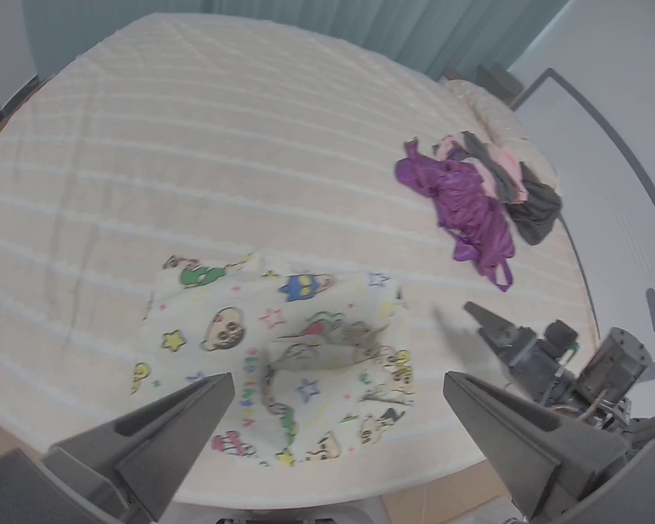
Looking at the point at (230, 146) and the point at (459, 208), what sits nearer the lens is the point at (230, 146).
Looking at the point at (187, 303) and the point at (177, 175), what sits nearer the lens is the point at (187, 303).
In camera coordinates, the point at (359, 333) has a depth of 26 centimeters.
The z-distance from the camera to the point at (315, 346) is 23 centimeters.
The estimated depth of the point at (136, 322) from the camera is 22 centimeters.
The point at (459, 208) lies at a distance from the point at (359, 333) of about 33 centimeters.
